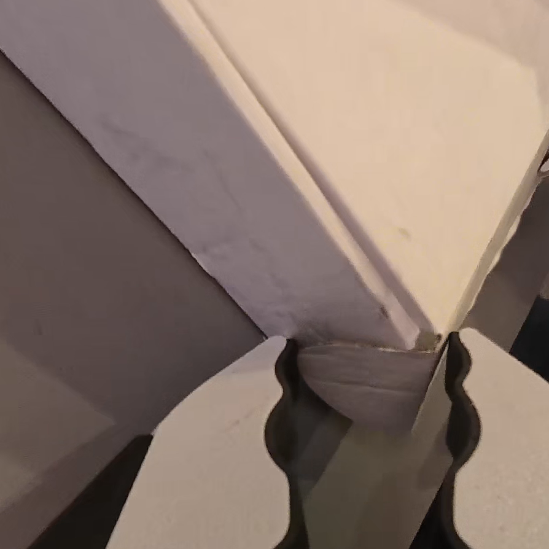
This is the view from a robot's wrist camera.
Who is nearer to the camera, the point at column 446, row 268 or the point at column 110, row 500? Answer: the point at column 110, row 500
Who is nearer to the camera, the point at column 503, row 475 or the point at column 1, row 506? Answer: the point at column 503, row 475
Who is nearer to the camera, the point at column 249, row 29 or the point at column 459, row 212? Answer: the point at column 249, row 29
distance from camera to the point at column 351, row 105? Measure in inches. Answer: 4.2 inches
